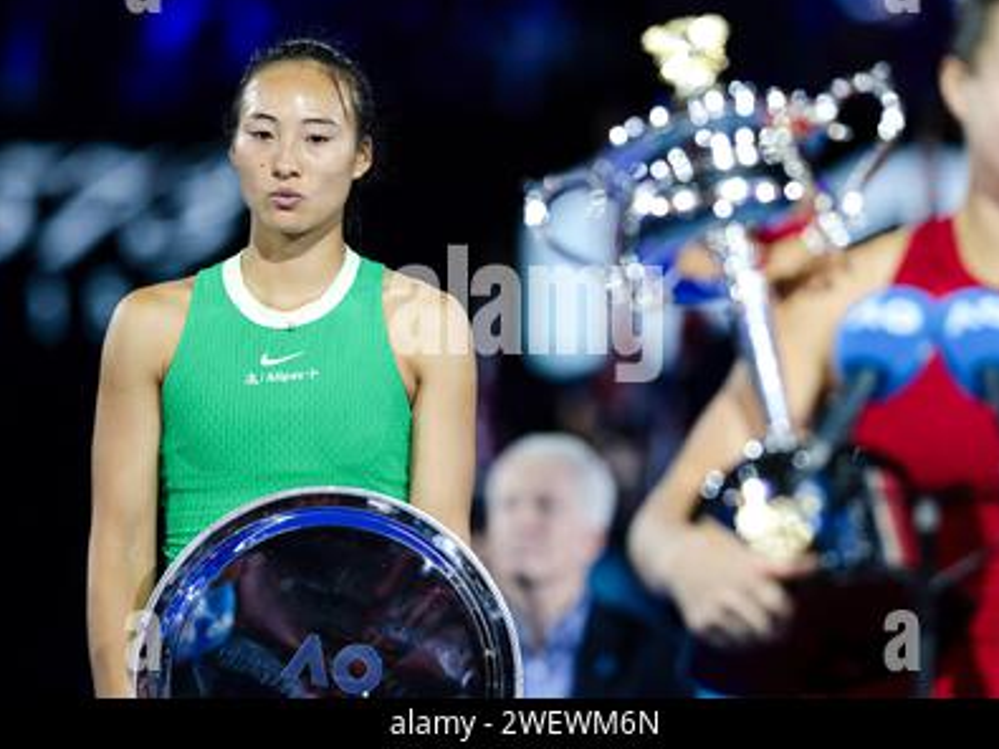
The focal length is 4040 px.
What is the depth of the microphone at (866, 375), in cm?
512.1
